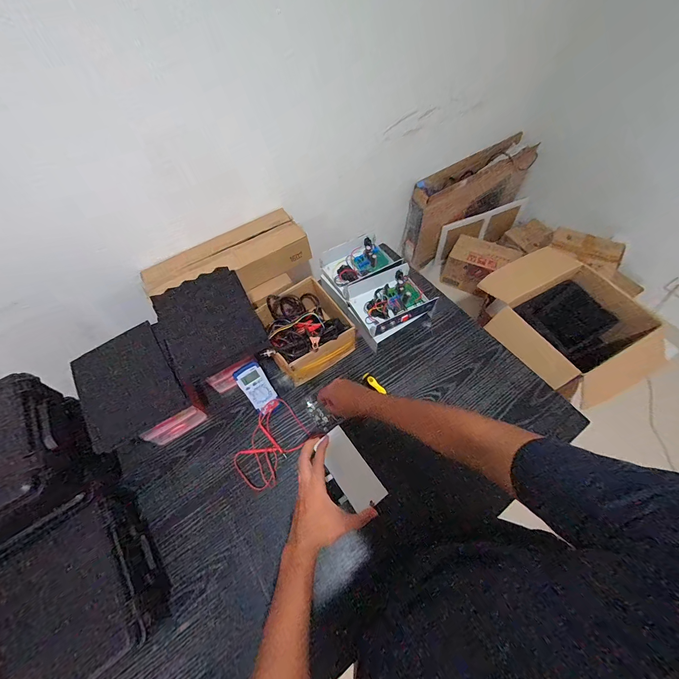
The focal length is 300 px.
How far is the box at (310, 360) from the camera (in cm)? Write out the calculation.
Opposite edges: (282, 290), (334, 365)
Physical span: about 24.8 cm
Apparent span = sqrt((334 - 282)^2 + (365 - 290)^2) = 91 px
Distance from the camera = focal length * physical span / apparent span = 300 * 24.8 / 91 = 81.8 cm
